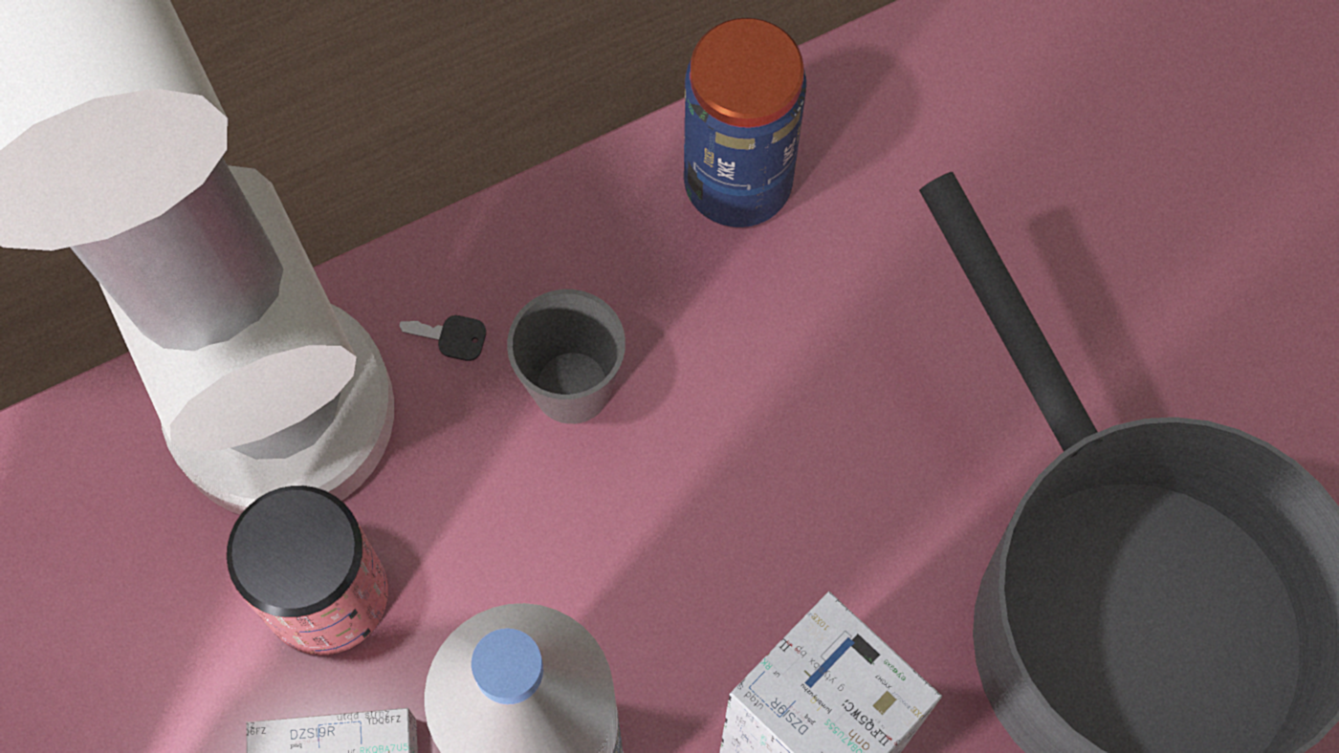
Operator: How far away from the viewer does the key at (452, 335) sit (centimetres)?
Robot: 121.5 cm
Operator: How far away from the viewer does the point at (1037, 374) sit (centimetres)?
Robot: 108.2 cm
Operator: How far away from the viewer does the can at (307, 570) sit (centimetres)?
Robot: 105.6 cm
